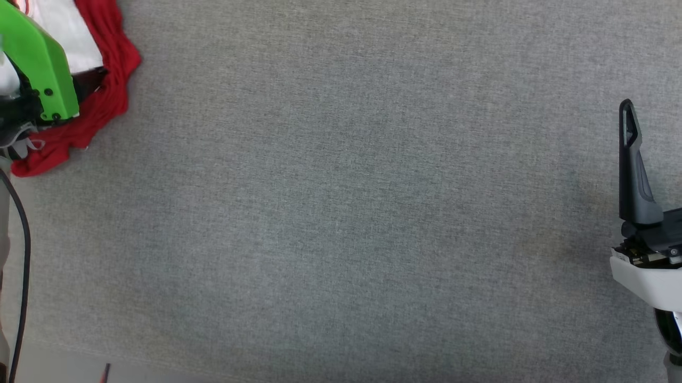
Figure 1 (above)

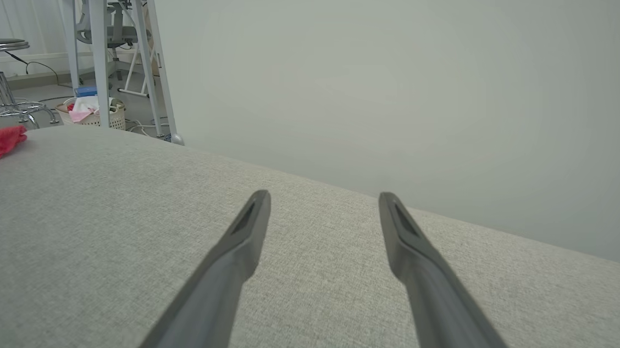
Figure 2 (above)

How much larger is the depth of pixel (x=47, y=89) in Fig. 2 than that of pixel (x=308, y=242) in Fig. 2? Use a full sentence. The depth offset of pixel (x=47, y=89) in Fig. 2 relative to pixel (x=308, y=242) in Fig. 2 is 215.0cm.
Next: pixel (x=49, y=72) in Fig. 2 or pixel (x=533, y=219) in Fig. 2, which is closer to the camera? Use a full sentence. Of pixel (x=49, y=72) in Fig. 2 and pixel (x=533, y=219) in Fig. 2, nearest the camera position is pixel (x=533, y=219) in Fig. 2.
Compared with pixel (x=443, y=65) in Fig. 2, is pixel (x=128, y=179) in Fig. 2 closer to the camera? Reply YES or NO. YES.
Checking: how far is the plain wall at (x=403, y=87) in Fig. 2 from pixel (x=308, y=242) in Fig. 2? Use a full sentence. Measured in 3D, the distance from the plain wall at (x=403, y=87) in Fig. 2 to pixel (x=308, y=242) in Fig. 2 is 34.9cm.
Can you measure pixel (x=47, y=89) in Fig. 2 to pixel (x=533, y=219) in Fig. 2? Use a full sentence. distance from pixel (x=47, y=89) in Fig. 2 to pixel (x=533, y=219) in Fig. 2 is roughly 346.9cm
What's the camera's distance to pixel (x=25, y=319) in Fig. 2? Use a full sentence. The estimated depth of pixel (x=25, y=319) in Fig. 2 from the camera is 14.9cm.
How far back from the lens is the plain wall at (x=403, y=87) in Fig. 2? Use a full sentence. The depth of the plain wall at (x=403, y=87) in Fig. 2 is 45.7cm.
